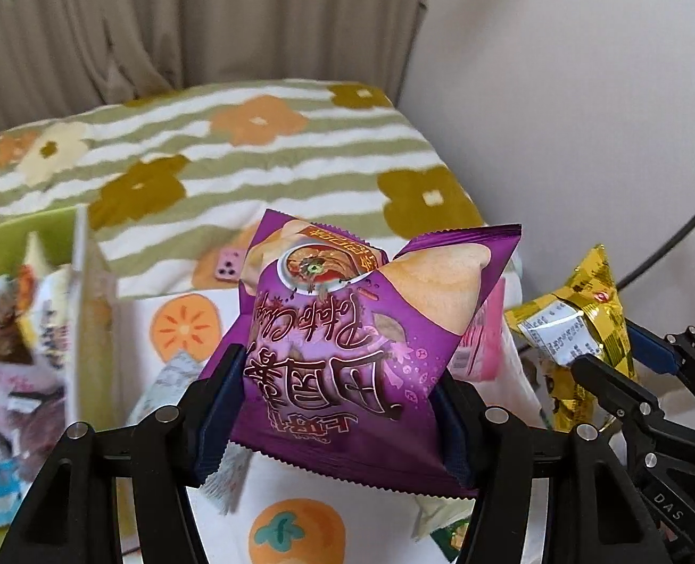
The range from the camera to the grey-white packet at x=168, y=379 is 0.229 m.
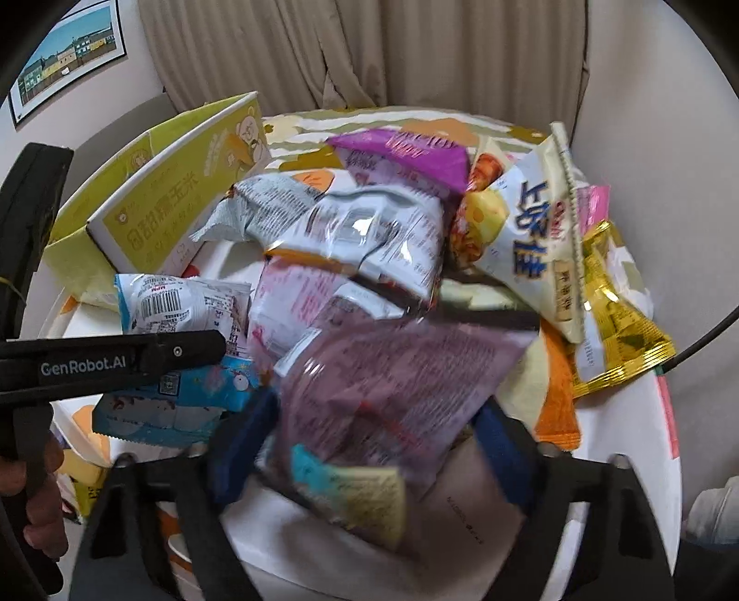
The range from the camera to the cream bag at x=541, y=241 is 0.119 m.
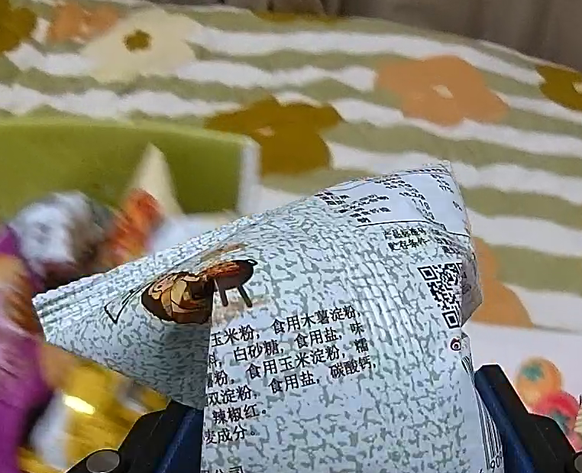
The range from the camera to point x=121, y=160 is 0.344 m.
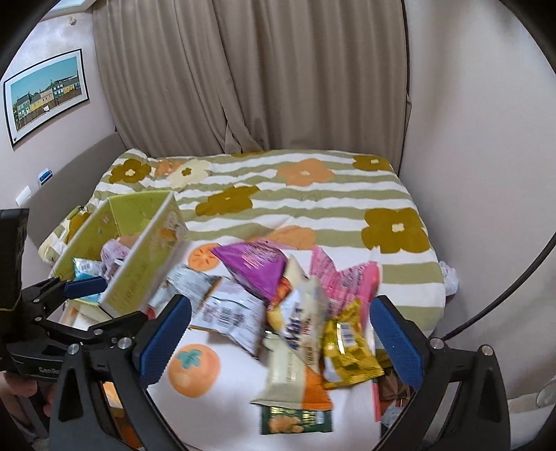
The range from the camera to the white barcode packet at x=233, y=316 is 0.275 m.
